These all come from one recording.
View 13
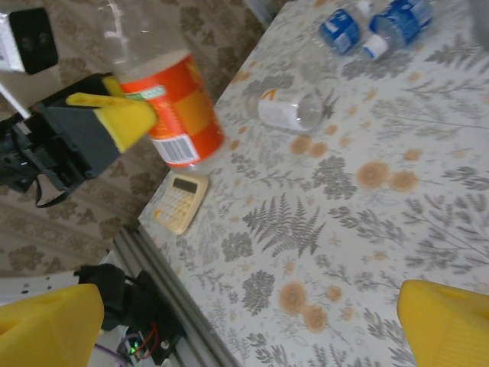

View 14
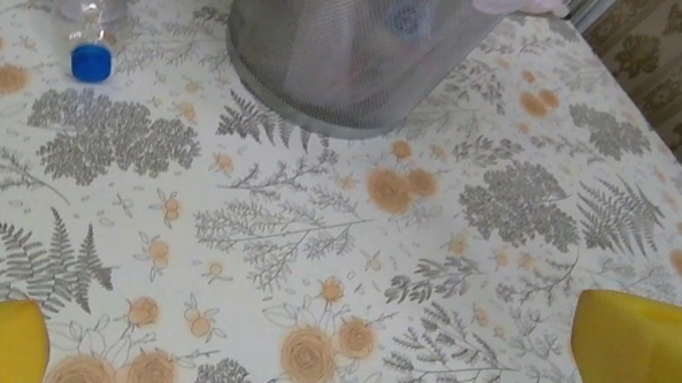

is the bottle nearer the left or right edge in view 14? left
